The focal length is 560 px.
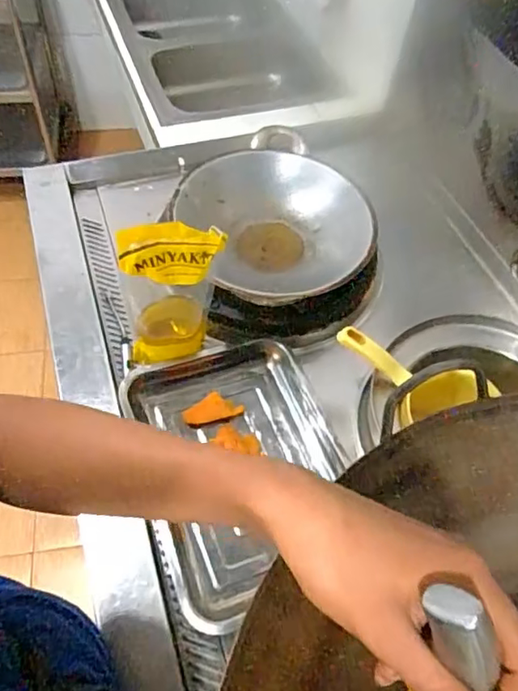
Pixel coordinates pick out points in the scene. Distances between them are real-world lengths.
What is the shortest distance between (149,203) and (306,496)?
0.86 m

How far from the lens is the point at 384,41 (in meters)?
1.57

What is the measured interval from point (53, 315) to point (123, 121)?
147.1 cm

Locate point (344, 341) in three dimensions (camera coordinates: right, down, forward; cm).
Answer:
(11.4, -0.7, 76.8)

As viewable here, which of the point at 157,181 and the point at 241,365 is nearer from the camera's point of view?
the point at 241,365

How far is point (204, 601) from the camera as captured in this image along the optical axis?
63.8 centimetres

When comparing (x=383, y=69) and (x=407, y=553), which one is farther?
(x=383, y=69)

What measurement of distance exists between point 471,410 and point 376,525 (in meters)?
0.29

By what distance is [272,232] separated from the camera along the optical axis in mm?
935

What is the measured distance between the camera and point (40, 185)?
946 millimetres

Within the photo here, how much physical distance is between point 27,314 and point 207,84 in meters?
0.87

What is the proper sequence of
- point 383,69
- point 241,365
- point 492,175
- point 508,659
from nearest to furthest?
point 508,659 → point 241,365 → point 492,175 → point 383,69

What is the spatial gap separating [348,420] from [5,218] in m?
1.35

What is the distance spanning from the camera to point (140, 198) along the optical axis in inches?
40.84

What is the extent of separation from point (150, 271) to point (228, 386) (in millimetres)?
226

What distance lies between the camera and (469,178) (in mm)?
976

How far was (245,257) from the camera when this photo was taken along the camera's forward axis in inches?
35.75

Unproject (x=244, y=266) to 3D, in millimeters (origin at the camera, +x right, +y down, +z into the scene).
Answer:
(-26, -127, 881)

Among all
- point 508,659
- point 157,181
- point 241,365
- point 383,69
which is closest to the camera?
point 508,659

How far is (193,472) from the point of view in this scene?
1.045 ft

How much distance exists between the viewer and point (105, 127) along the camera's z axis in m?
2.07

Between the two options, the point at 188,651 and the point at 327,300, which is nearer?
the point at 188,651

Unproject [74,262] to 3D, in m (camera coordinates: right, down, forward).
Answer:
(-0.297, -0.133, 0.877)
